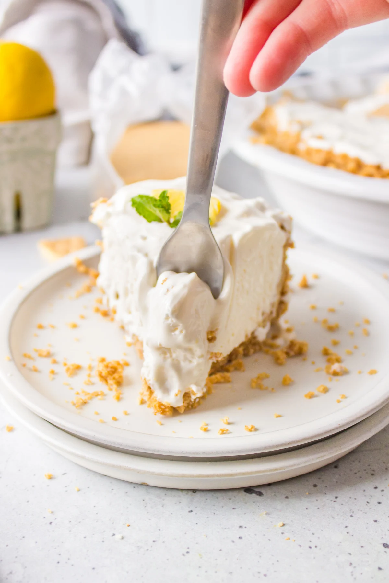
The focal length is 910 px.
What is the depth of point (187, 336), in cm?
41.9
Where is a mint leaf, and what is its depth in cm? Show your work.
Location: (153, 207)
Edges: (131, 201), (170, 211)
Apparent span = √((170 - 131)² + (211 - 201)²) = 40 px
Actual span ≈ 2.0 cm
Depth = focal length × actual span / apparent span = 910 × 2.0 / 40 = 45.5 cm
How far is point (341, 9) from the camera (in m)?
0.424
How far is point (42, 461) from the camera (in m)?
0.419
